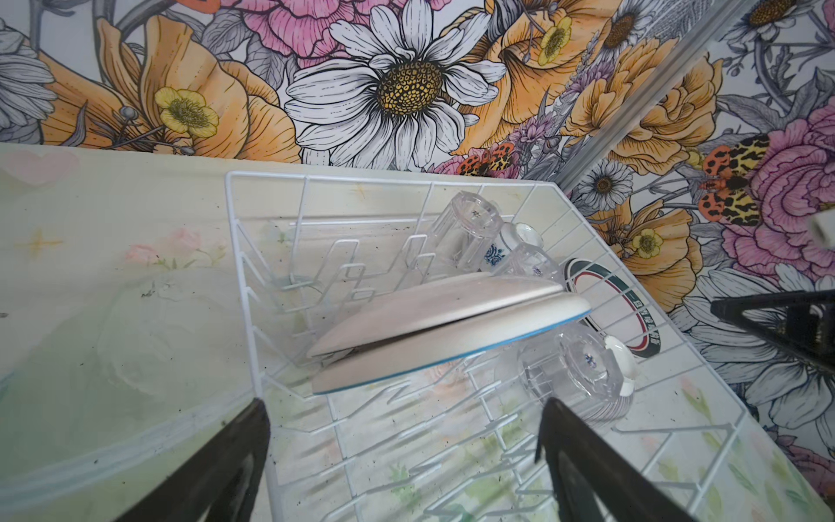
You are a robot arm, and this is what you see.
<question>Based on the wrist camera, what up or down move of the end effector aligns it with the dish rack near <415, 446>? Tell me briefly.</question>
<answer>Looks like 18.6 cm down.</answer>
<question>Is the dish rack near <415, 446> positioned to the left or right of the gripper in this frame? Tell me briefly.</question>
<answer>Right, that's it.</answer>
